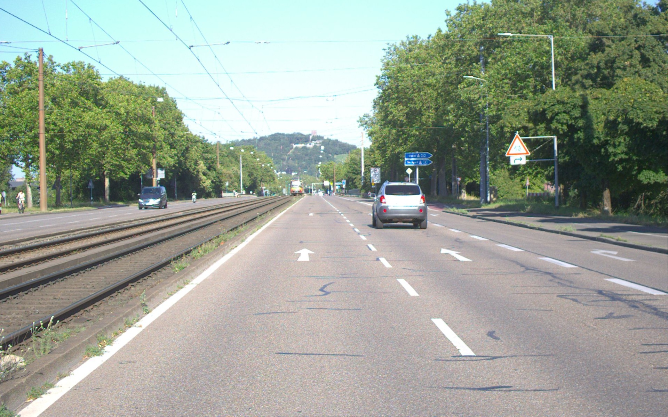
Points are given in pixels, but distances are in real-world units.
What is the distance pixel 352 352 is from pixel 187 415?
335 centimetres

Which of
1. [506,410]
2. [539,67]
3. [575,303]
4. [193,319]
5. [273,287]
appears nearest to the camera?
[506,410]

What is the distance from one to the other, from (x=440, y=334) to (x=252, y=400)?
13.7 ft

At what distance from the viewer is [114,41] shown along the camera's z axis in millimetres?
34137

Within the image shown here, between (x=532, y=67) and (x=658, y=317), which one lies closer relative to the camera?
(x=658, y=317)

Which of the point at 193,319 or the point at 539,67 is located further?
the point at 539,67

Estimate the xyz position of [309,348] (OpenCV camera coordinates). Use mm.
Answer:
(-212, 1346, 11233)

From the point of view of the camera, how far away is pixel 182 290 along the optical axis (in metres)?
17.1

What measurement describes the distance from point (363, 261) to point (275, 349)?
1333 cm

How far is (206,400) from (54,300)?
31.0 ft

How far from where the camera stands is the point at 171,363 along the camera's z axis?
33.7ft

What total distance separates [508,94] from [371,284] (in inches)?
2206

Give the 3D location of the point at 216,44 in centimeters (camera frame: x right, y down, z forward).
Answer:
(-330, -457, 3428)

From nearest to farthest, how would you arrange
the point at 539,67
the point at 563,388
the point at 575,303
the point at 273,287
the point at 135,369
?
the point at 563,388, the point at 135,369, the point at 575,303, the point at 273,287, the point at 539,67

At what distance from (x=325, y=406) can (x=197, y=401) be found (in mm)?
920

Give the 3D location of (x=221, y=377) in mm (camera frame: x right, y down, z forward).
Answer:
(-879, 1371, 9505)

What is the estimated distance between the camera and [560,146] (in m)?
59.3

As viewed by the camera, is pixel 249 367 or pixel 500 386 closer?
pixel 500 386

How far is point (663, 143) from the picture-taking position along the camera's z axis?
125 ft

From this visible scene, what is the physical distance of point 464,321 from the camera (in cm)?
1339

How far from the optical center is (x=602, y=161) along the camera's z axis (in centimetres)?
4836

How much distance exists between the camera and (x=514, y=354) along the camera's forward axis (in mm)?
10871

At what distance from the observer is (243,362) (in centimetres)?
1041
